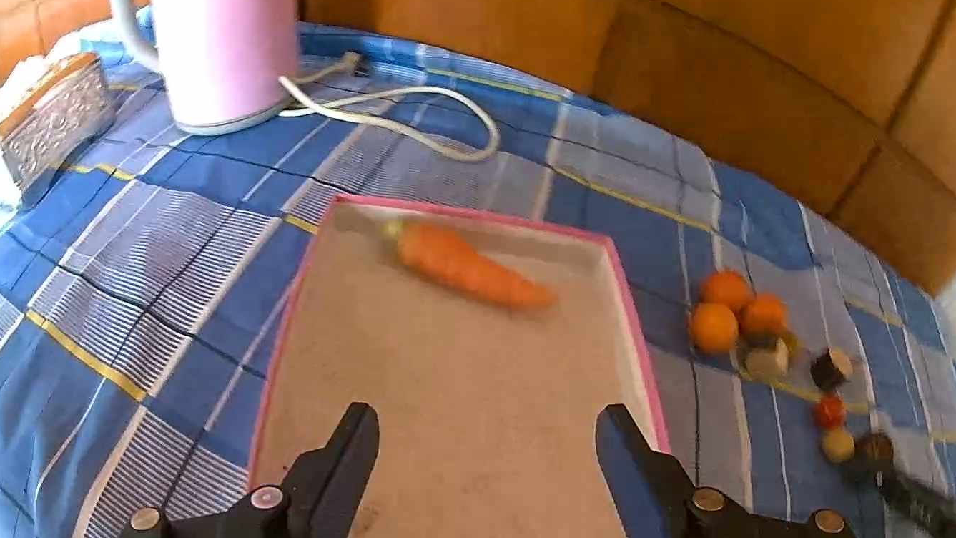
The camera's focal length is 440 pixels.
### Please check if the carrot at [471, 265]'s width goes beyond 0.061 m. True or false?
False

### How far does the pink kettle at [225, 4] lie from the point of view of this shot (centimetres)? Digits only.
26

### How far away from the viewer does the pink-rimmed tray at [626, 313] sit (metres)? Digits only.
0.26

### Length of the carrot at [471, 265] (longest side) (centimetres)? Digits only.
11

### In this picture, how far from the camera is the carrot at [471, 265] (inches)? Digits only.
10

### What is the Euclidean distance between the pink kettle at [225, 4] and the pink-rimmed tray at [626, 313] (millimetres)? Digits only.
394

